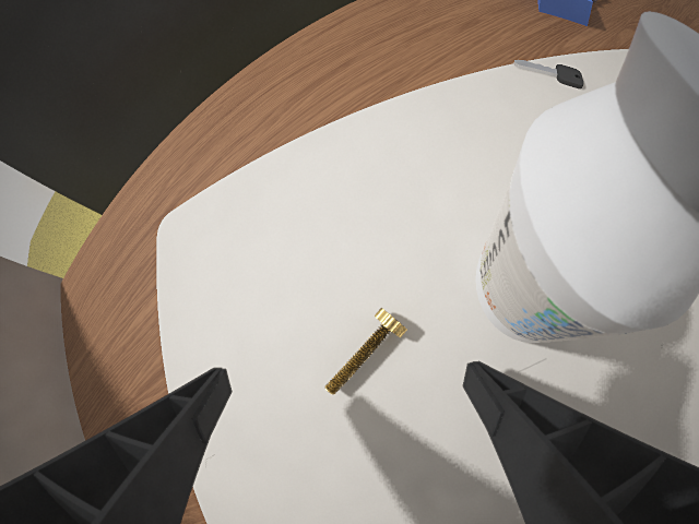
Next: the bolt at x=366, y=349 or the bottle at x=604, y=203, which is closer to the camera?

the bottle

Find the distance between the key at x=559, y=72 and the camera.

about 130 millimetres

How far is the bolt at x=366, y=349 to the bottle at x=604, y=203?

about 100 millimetres

So how far is the spot at x=454, y=39 from the key at x=559, y=72?

about 83 millimetres

Is it the spot at x=64, y=117 or the spot at x=454, y=39 that's closer to the camera?

the spot at x=454, y=39

